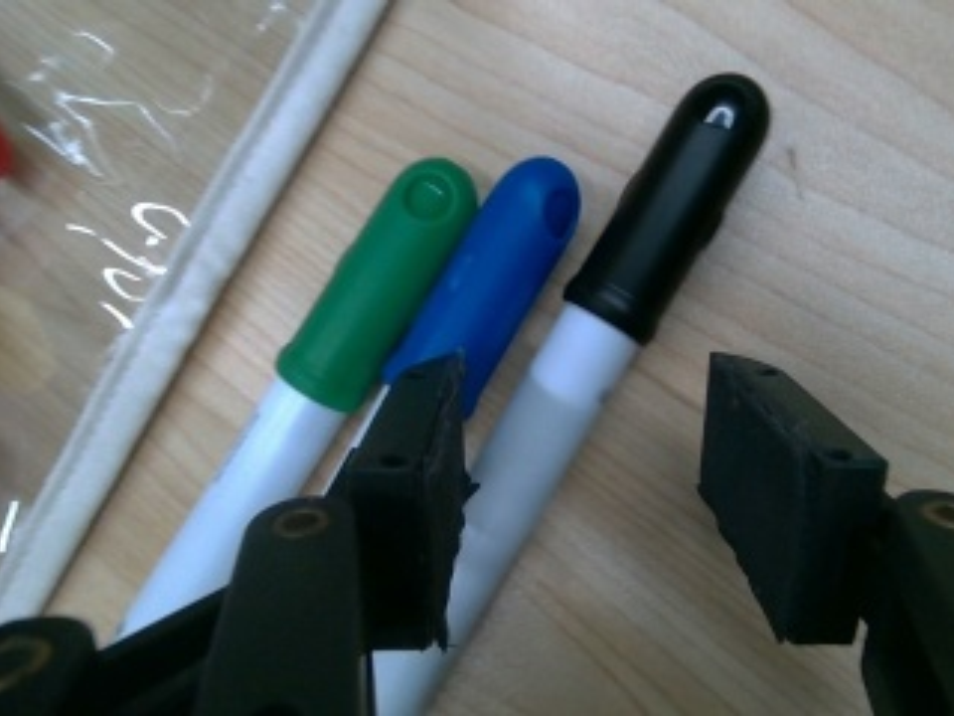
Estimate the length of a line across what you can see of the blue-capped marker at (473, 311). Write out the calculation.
Real span ≈ 1.6 cm
Edges: (434, 289), (514, 334)
Apparent span = sqrt((514 - 434)^2 + (334 - 289)^2) = 92 px
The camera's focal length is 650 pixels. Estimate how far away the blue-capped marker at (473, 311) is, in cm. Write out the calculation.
Depth = focal length * real span / apparent span = 650 * 1.6 / 92 = 11.3 cm
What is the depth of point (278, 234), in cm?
12.9
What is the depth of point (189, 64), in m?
0.133
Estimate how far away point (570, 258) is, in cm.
12.1
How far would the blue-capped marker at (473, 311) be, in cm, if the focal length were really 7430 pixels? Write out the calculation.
Depth = focal length * real span / apparent span = 7430 * 1.6 / 92 = 129.2 cm
